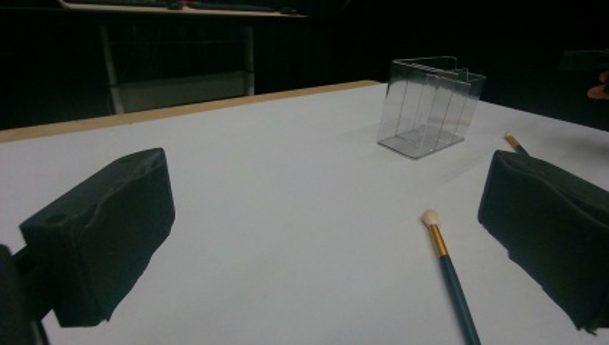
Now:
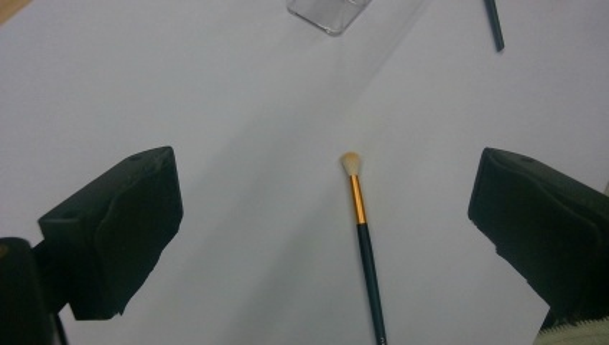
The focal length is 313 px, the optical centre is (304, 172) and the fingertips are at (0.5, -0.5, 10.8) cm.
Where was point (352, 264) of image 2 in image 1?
[435, 287]
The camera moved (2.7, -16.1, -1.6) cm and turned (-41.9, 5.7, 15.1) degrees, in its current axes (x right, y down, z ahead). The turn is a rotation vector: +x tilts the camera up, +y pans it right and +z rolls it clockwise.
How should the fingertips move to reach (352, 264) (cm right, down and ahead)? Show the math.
In image 1: (435, 287)
Lens distortion: small
Corrected for the turn = (435, 287) rotated by (41.9, -5.7, -15.1) degrees = (398, 14)
Disparity in y = 14 − 264 = -250 px
Pixels from centre = 14 − 172 = -158 px
Depth = (focal length × move down − pixels from centre × move ahead) ÷ disparity = (313 × (-16.1) − (-158) × (-1.6)) ÷ (-250) = (-5039.3 − 252.8) ÷ (-250) = -5292.1 ÷ (-250) = 21.2 cm
Right of the camera = (x − centre x) × depth ÷ focal length = (352 − 304) × 21.2 ÷ 313 = 3.3 cm
Down from the camera = (y − centre y) × depth ÷ focal length = (264 − 172) × 21.2 ÷ 313 = 6.2 cm
Offset = (right, down, depth) − fingertips = (3.3, 6.2, 21.2) − (0.5, -0.5, 10.8) = (2.8, 6.7, 10.4) cm
Between the fingers? no
